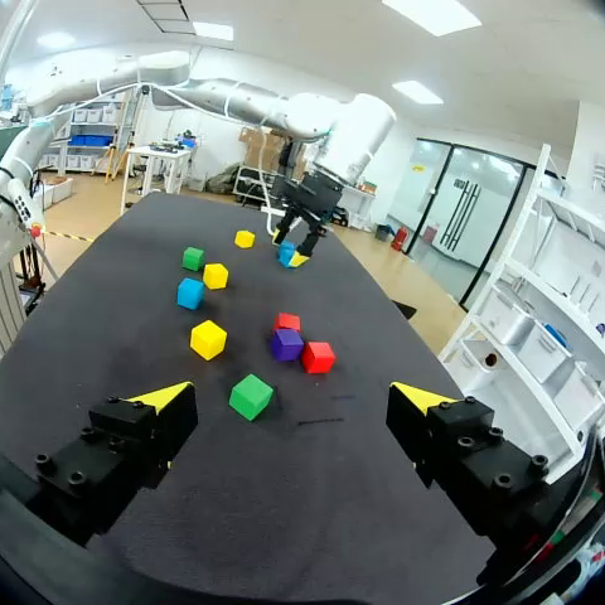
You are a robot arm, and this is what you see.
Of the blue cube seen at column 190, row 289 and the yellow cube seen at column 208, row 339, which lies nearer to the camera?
yellow cube
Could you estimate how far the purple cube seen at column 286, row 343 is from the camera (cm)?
32.6
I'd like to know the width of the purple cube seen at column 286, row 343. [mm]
41
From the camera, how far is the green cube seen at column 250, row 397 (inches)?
9.3
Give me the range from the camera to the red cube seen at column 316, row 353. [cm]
32.8
